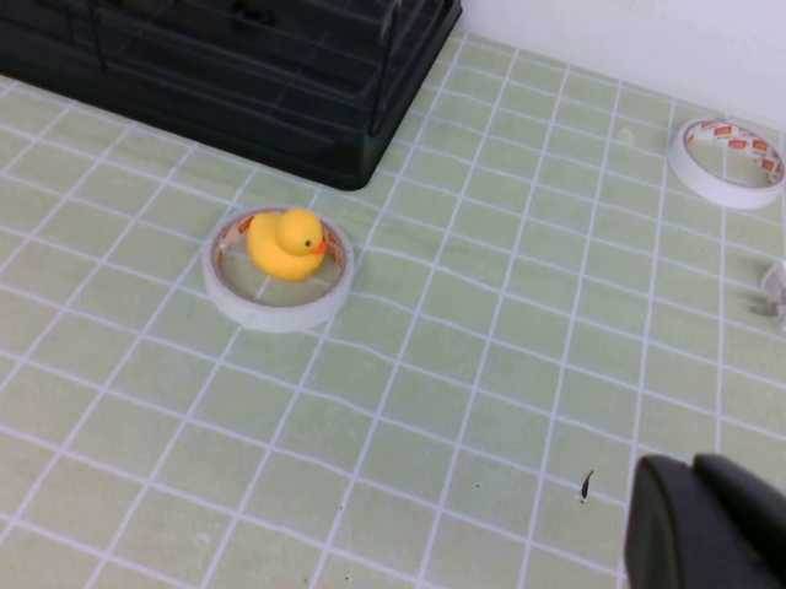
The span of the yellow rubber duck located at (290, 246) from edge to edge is 5 cm.
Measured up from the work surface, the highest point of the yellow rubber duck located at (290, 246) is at 4 cm.
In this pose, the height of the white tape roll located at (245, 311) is 2 cm.
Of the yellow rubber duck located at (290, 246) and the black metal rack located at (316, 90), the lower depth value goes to the yellow rubber duck.
